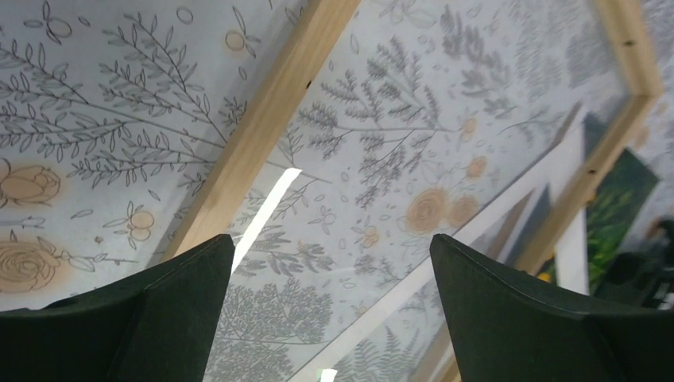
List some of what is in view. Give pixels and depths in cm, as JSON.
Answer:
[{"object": "wooden rail", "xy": [262, 120], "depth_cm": 16.3}]

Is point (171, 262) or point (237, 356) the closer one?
point (171, 262)

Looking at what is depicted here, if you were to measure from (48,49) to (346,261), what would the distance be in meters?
0.193

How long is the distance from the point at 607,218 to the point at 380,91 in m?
0.398

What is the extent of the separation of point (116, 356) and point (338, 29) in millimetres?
163

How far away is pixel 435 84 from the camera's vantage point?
8.72 inches

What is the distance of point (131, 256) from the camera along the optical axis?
0.564ft

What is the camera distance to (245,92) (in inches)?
6.62

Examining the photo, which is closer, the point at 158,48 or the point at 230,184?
the point at 158,48

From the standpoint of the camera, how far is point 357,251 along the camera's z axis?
24.5 cm

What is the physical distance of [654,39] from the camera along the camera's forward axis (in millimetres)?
327

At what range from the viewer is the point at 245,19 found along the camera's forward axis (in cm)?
15.6

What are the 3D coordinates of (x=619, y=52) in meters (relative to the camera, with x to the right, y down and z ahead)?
(0.250, -0.126, 0.301)

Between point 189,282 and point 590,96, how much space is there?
1.197 feet

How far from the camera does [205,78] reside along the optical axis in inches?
6.20

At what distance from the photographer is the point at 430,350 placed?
346 mm

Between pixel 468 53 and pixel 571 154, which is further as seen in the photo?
pixel 571 154

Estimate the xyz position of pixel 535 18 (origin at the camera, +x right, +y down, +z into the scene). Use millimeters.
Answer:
(140, -126, 241)
